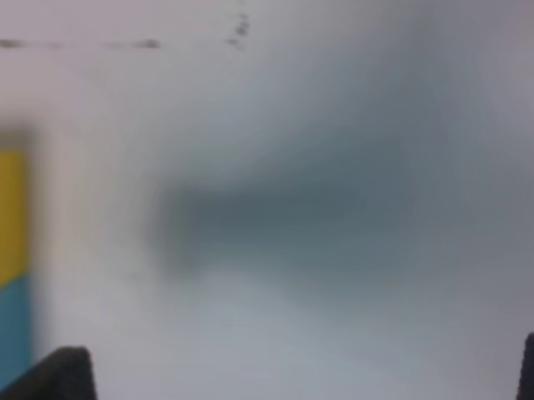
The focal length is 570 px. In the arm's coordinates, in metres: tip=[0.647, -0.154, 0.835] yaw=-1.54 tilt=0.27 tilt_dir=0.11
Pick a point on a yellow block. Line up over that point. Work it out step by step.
Yellow block: at (4, 257)
Where the gripper would land: (286, 285)
Gap right in the picture ≈ -0.091 m
Gap up in the picture ≈ 0.011 m
Picture right, in the arm's axes = (cos(yaw), sin(yaw)) = (cos(-1.54), sin(-1.54)) = (0.031, -1.000)
Picture up, in the arm's axes = (-sin(yaw), cos(yaw)) = (1.000, 0.031)
Move = gap right × picture right + gap up × picture up = -0.091 × (0.031, -1.000) + 0.011 × (1.000, 0.031) = (0.008, 0.091) m
New position = tip + move = (0.647, -0.154) + (0.008, 0.091) = (0.655, -0.063) m
Distance to move = √(0.008² + 0.091²) = 0.091 m
Lined up already (within 0.02 m)? 0.091 ≥ 0.02, so no
